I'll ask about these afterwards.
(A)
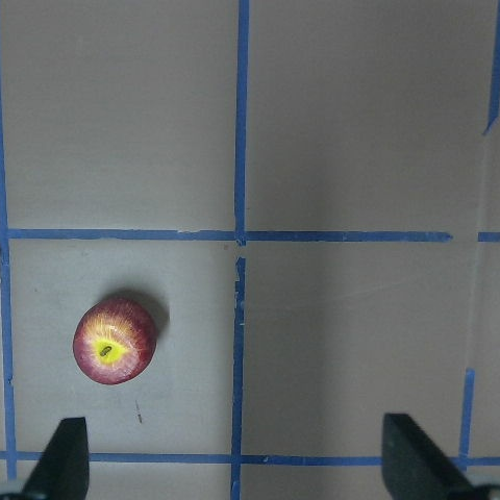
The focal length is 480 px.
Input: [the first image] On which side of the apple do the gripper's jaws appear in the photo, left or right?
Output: Right.
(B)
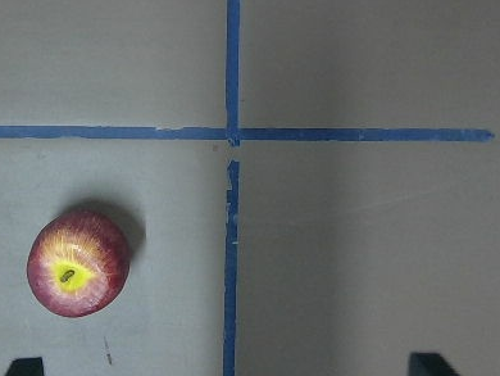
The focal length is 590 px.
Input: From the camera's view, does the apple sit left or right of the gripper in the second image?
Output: Left.
